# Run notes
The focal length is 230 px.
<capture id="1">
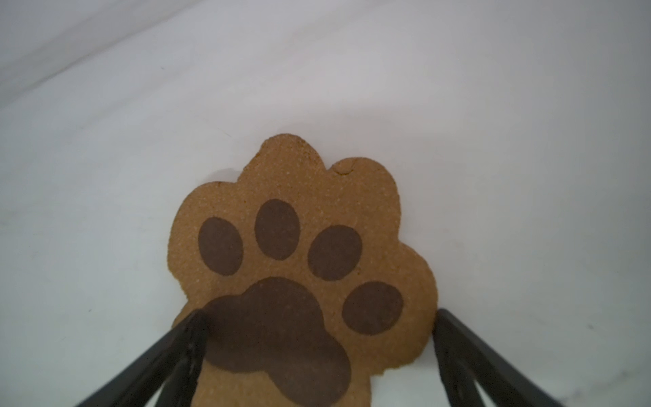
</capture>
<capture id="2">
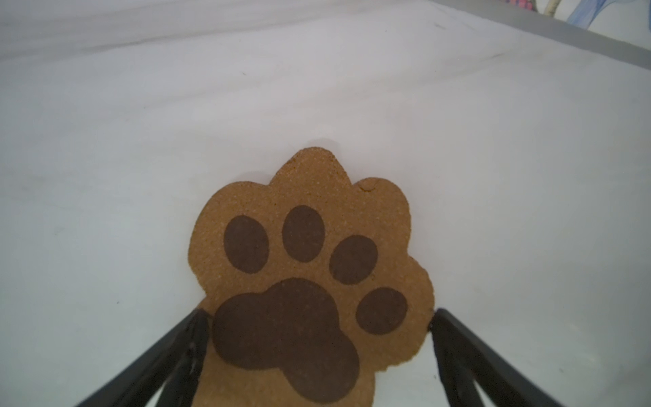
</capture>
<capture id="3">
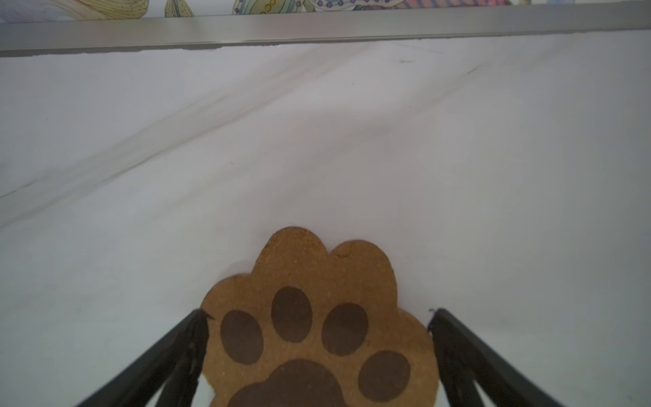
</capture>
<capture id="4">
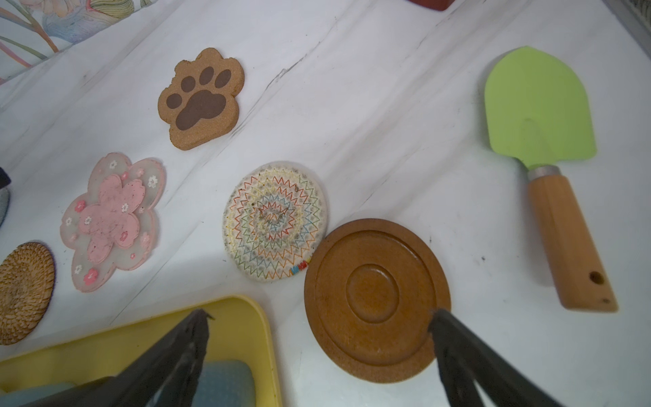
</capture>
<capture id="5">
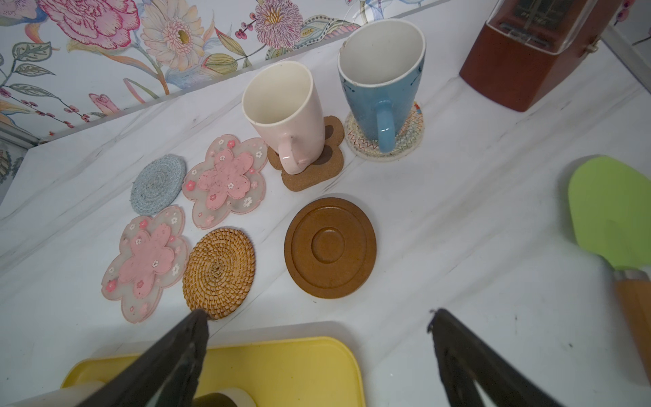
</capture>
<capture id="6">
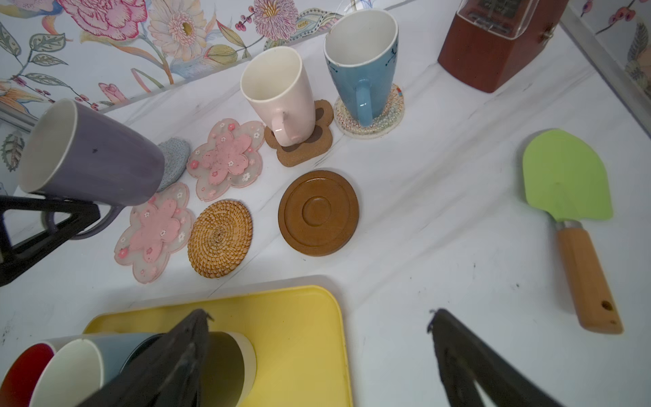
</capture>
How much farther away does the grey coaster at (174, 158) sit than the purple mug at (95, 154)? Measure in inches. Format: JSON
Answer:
{"result_in": 8.4}
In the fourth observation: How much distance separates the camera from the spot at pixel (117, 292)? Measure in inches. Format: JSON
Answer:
{"result_in": 9.6}
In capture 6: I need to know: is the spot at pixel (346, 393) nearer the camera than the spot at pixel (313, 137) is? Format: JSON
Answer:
{"result": true}
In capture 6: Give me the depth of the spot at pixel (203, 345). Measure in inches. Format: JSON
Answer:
{"result_in": 3.7}
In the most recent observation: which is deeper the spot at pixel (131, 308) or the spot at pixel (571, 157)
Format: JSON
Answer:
{"result": "spot at pixel (131, 308)"}
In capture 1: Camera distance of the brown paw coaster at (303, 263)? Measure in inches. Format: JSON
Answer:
{"result_in": 3.7}
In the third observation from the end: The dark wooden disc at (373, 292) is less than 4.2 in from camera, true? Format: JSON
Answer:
{"result": false}
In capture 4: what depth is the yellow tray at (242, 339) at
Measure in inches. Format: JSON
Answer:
{"result_in": 7.8}
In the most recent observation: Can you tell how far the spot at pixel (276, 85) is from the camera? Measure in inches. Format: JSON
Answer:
{"result_in": 12.3}
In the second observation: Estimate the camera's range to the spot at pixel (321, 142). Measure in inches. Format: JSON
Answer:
{"result_in": 4.7}
